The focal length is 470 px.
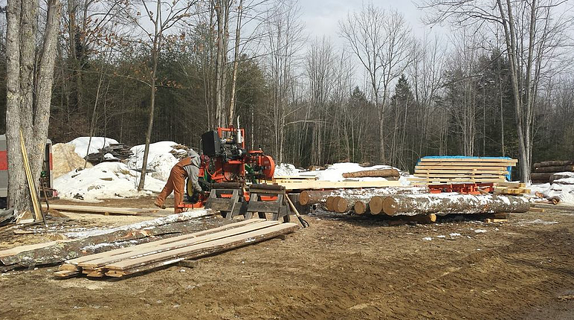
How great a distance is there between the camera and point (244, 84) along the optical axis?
30078 mm

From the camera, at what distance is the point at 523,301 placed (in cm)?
523

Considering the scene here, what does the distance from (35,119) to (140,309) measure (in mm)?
8597

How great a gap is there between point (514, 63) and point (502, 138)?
41.6 feet

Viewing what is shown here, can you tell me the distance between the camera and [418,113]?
44.3 metres

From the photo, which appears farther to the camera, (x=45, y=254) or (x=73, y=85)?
(x=73, y=85)

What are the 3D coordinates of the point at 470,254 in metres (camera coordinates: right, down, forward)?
(2.86, 1.48, 7.41)

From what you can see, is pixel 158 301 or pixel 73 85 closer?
pixel 158 301

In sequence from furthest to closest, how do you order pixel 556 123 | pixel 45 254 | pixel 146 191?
pixel 556 123
pixel 146 191
pixel 45 254

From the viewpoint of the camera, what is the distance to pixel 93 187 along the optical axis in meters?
18.2

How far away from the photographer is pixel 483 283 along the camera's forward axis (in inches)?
231

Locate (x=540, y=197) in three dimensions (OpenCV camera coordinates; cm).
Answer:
(959, 142, 1798)

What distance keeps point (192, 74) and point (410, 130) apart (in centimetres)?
2298

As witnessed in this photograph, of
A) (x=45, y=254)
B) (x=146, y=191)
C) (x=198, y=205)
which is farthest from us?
(x=146, y=191)

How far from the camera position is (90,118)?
2908 centimetres

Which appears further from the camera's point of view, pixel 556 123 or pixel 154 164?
pixel 556 123

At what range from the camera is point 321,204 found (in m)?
11.9

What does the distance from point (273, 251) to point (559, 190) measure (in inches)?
587

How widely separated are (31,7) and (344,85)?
1253 inches

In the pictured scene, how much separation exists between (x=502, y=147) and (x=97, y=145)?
89.2 feet

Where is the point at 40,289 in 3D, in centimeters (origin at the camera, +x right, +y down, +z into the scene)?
(-272, 143, 524)

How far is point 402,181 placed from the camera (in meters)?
22.2

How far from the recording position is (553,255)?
7676mm
